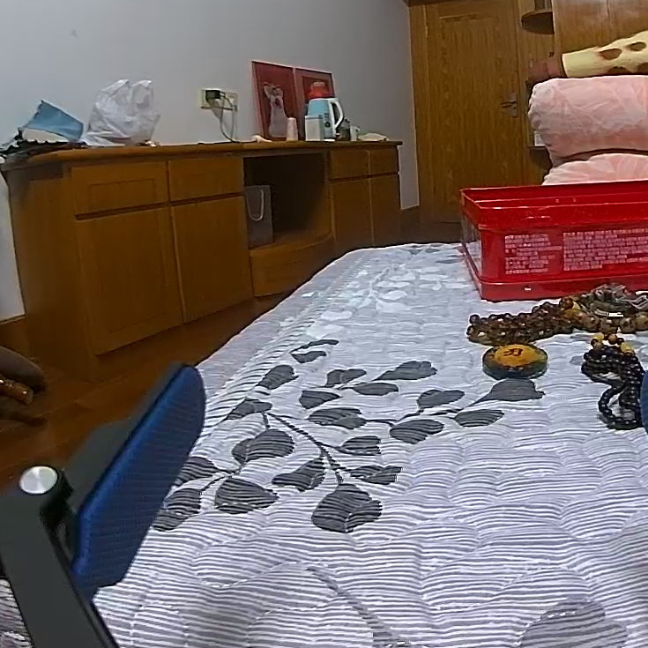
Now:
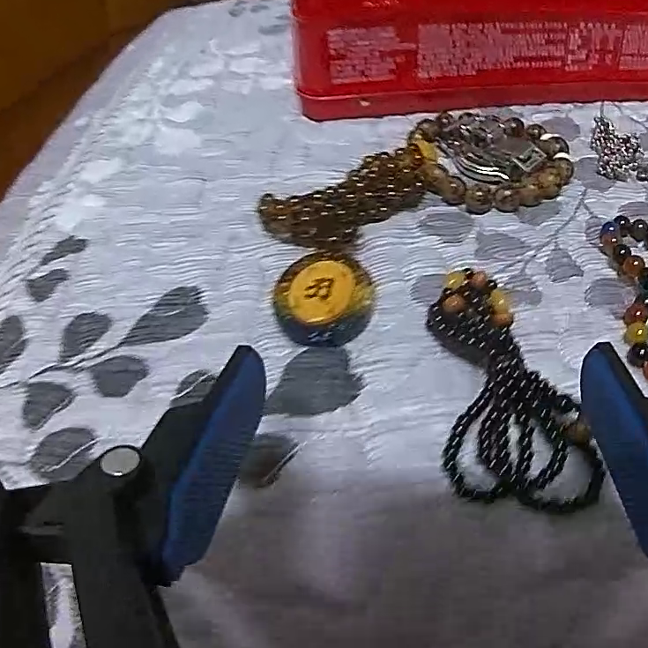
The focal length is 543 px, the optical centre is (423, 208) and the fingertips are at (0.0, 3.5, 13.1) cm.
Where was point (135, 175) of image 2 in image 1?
[364, 318]
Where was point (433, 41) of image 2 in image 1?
[573, 245]
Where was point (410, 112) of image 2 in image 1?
[558, 295]
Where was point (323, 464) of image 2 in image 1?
[522, 418]
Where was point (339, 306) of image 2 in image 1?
[527, 359]
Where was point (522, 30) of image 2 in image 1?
[631, 234]
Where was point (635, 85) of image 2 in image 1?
out of view
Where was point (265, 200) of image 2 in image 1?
[472, 317]
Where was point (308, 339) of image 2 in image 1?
[506, 375]
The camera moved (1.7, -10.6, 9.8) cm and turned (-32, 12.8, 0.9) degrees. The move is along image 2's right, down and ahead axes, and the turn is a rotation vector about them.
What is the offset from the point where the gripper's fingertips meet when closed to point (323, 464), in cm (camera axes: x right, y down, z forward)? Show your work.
In image 1: (522, 418)
Lens distortion: noticeable, but triangulation still works here
Corrected for the turn = (522, 418) rotated by (32, -12.8, -0.9) degrees = (395, 101)
Disparity in y = 101 - 464 = -363 px
Pixels from centre = 101 - 208 = -107 px
Depth = (focal length * move down - pixels from centre * move ahead) / disparity = (543 * (-10.6) - (-107) * 9.8) / (-363) = (-5755.8 - (-1048.6)) / (-363) = -4707.2 / (-363) = 13.0 cm
Right of the camera ~ -2.6 cm
Down from the camera ~ 6.7 cm
Offset = (right, down, depth) - fingertips = (-2.6, 6.7, 13.0) - (0.0, 3.5, 13.1) = (-2.6, 3.2, -0.1) cm
Between the fingers? no
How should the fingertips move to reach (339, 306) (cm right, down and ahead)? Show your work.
In image 1: (527, 359)
Lens distortion: small
Corrected for the turn = (527, 359) rotated by (32, -12.8, -0.9) degrees = (401, 46)
Disparity in y = 46 - 306 = -260 px
Pixels from centre = 46 - 208 = -162 px
Depth = (focal length * move down - pixels from centre * move ahead) / disparity = (543 * (-10.6) - (-162) * 9.8) / (-260) = (-5755.8 - (-1587.6)) / (-260) = -4168.2 / (-260) = 16.0 cm
Right of the camera = (x - centre x) * depth / focal length = (339 - 423) * 16.0 / 543 = -2.5 cm
Down from the camera = (y - centre y) * depth / focal length = (306 - 208) * 16.0 / 543 = 2.9 cm
Offset = (right, down, depth) - fingertips = (-2.5, 2.9, 16.0) - (0.0, 3.5, 13.1) = (-2.5, -0.6, 2.9) cm
Between the fingers? no
